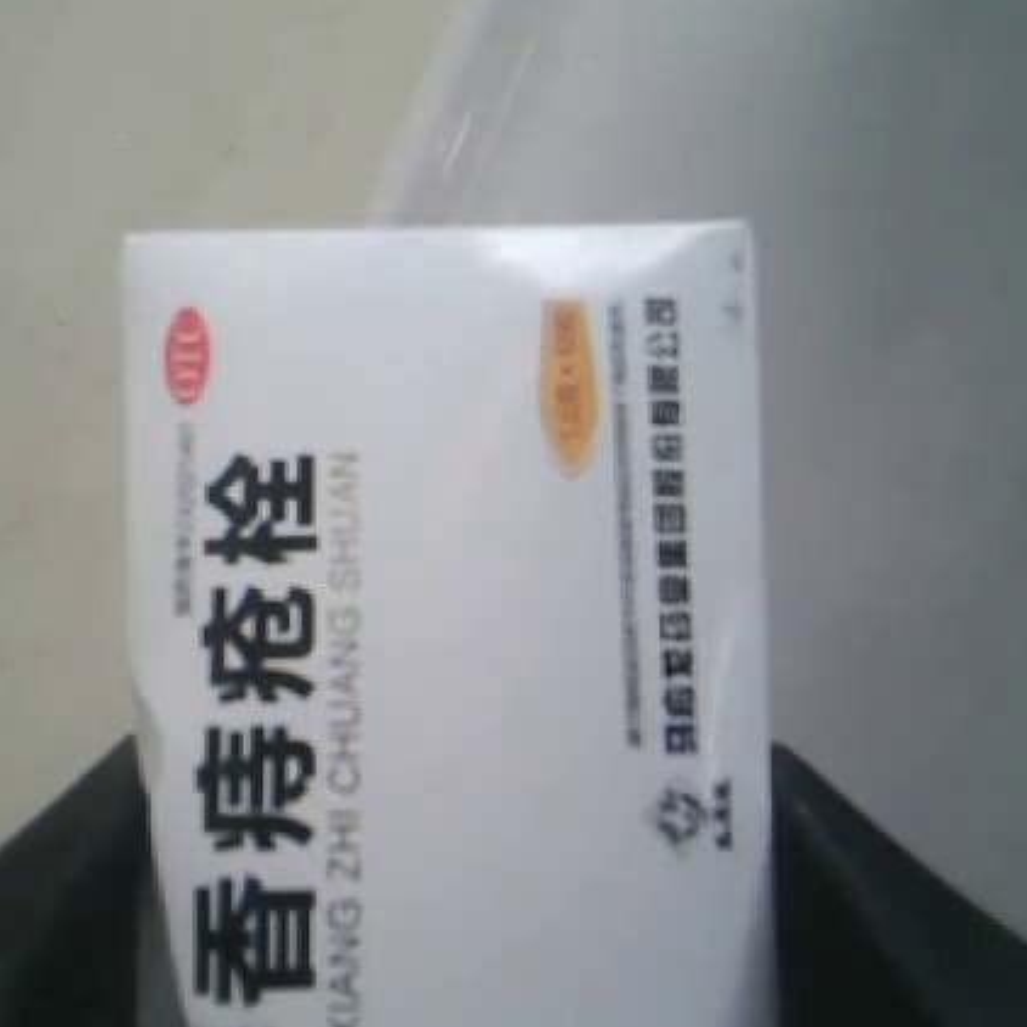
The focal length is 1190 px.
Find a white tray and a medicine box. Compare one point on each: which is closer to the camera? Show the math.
White tray: at (999, 414), depth ≈ 17.5 cm
Medicine box: at (451, 682), depth ≈ 9.5 cm
Comparison: 9.5 < 17.5
Closer to the camera: medicine box
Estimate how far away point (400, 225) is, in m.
0.204
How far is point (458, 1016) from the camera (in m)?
0.085
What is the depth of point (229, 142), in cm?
22.0
